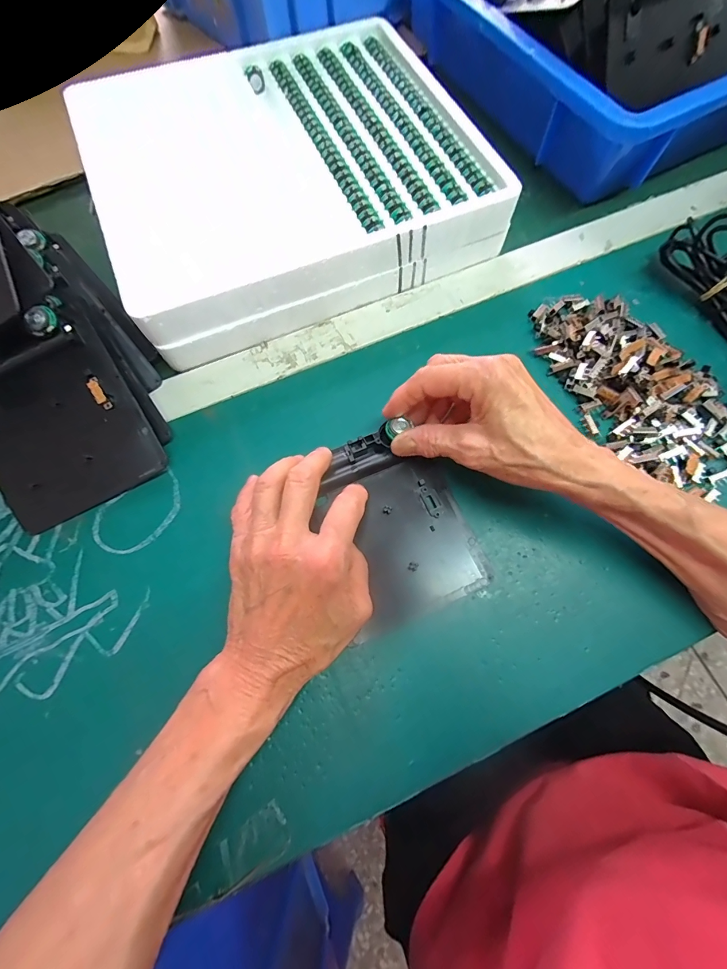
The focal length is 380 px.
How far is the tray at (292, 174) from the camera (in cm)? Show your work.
Edges: (118, 292), (515, 173)
Physical span ~ 38.1 cm
Apparent span = sqrt((515 - 118)**2 + (292 - 173)**2) = 414 px
Distance from the camera = focal length * physical span / apparent span = 380 * 38.1 / 414 = 35.0 cm
